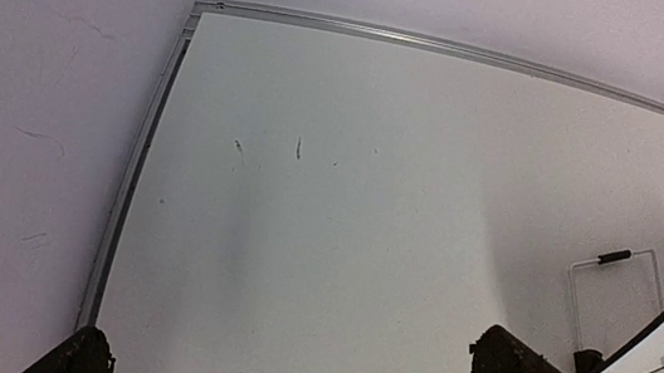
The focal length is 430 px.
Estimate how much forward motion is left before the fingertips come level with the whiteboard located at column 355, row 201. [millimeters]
about 291 millimetres
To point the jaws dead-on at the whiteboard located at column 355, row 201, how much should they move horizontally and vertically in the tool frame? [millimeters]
57 millimetres right, then 152 millimetres down
